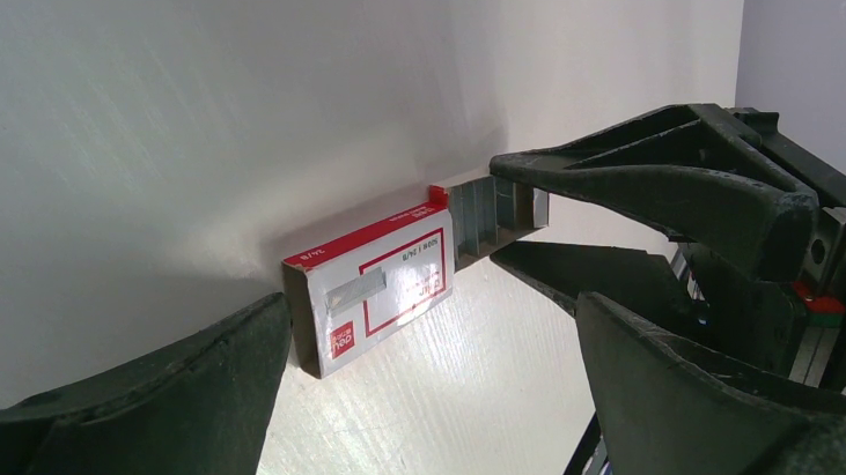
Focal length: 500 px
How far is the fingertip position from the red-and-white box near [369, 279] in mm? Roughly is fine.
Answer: Approximately 25 mm.
